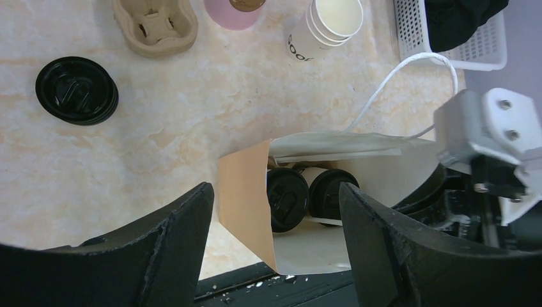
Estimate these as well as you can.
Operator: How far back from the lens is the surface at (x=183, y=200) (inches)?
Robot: 4.5in
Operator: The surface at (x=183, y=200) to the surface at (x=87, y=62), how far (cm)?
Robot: 37.3cm
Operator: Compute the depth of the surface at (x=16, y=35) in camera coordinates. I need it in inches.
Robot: 15.5in
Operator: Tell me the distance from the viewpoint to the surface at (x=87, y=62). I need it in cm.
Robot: 37.7cm
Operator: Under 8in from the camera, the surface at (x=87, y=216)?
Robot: no
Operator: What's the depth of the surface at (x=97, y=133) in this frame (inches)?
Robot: 16.6in
